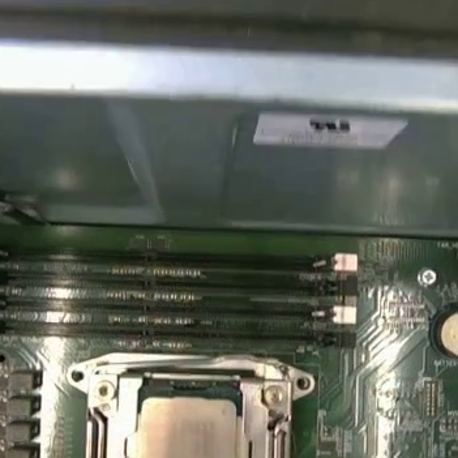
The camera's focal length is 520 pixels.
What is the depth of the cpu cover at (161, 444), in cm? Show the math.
Real size ~ 8.3 cm
Endpoints: (85, 442), (289, 450)
Size in pixels = sqrt((289 - 85)**2 + (450 - 442)**2) = 204 px
Depth = focal length * real size / size in pixels = 520 * 8.3 / 204 = 21.2 cm
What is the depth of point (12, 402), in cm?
20.7
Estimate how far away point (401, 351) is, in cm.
21.8
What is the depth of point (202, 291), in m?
0.216
